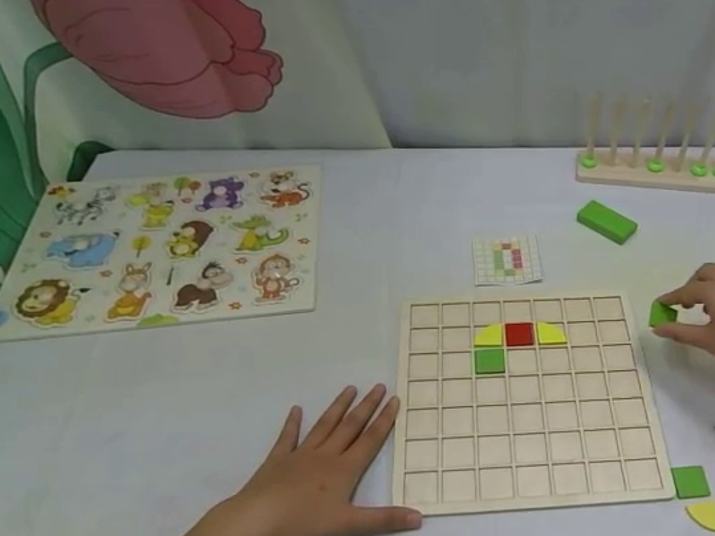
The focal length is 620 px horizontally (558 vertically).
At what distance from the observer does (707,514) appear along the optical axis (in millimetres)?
429

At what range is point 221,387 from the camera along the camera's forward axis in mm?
595

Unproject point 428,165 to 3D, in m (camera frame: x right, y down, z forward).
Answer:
(0.086, -0.138, 0.754)

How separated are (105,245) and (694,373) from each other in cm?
61.1

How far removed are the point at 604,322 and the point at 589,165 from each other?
0.767 feet

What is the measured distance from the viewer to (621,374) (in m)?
0.518

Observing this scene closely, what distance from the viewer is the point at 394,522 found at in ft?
1.533

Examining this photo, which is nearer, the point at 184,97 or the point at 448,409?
the point at 448,409

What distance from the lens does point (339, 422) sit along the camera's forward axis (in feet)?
1.749

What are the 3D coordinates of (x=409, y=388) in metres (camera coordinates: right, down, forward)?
(0.046, 0.117, 0.551)

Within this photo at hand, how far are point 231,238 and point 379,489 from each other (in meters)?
0.342

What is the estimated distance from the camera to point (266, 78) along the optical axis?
0.692 metres

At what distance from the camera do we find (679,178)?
0.657 meters

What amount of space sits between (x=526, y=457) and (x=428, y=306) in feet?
0.617

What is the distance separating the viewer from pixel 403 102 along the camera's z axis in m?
0.717

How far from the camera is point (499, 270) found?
2.043 ft

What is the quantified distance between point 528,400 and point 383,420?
125 millimetres

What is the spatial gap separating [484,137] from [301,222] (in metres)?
0.253

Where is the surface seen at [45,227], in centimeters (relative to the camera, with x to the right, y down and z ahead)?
(-31.7, -4.7, 75.9)
